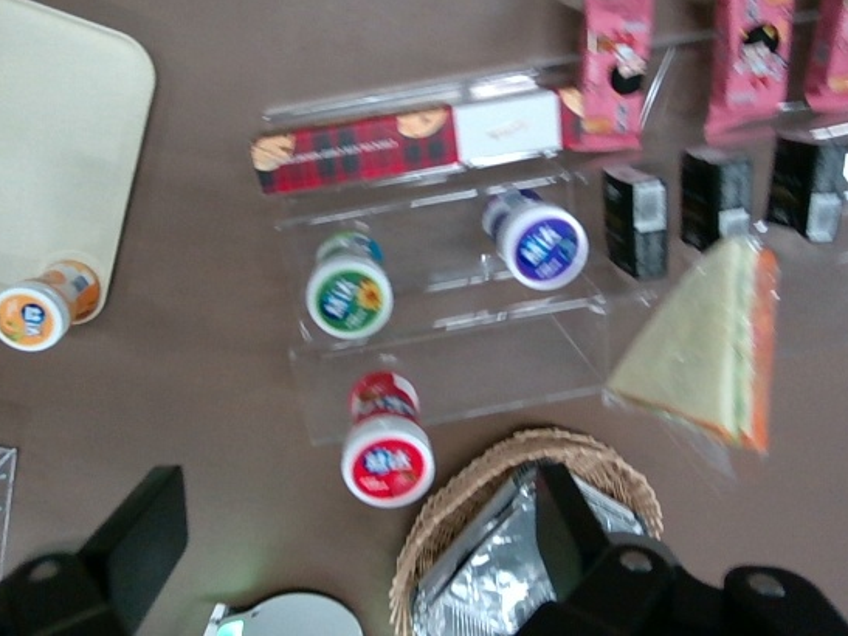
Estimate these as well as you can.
Determine how far the end effector tips are from the red-lidded cup at column 388, row 453. (Unit: cm) Format: JSON
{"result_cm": 21.3}
